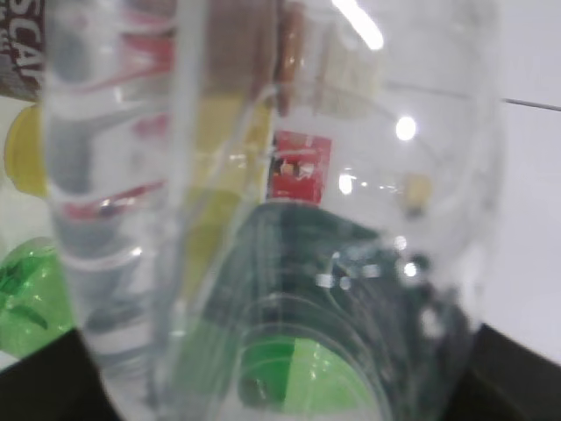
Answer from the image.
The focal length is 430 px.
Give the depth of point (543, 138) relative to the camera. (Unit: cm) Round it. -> around 35 cm
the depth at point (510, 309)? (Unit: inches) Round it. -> around 15 in
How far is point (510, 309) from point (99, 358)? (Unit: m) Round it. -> around 0.39 m
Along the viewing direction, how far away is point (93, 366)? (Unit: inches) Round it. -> around 3 in
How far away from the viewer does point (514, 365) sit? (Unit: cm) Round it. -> around 7 cm
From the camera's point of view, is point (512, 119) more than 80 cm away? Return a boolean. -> false
